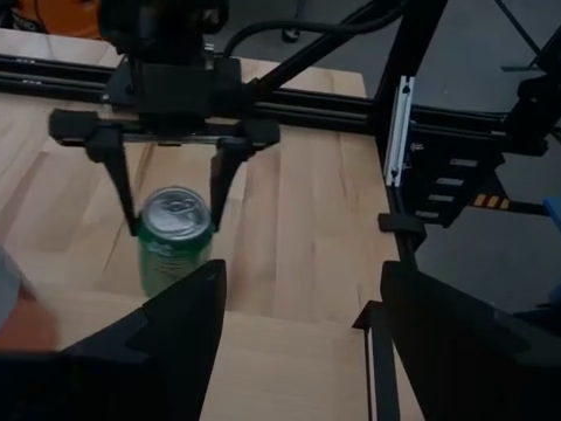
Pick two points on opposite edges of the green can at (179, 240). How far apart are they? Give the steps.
Actual span ≈ 5.9 cm
Opposite edges: (138, 243), (212, 239)
Span in the image = √((212 − 138)² + (243 − 239)²) = 74 px
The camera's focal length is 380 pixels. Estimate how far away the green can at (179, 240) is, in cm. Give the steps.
Distance from the camera = focal length × actual span / span in the image = 380 × 5.9 / 74 = 30.3 cm
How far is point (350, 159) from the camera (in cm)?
55.6
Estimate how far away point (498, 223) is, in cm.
160.0
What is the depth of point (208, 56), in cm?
26.5
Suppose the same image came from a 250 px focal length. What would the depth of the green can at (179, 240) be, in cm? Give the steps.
Distance from the camera = focal length × actual span / span in the image = 250 × 5.9 / 74 = 19.9 cm
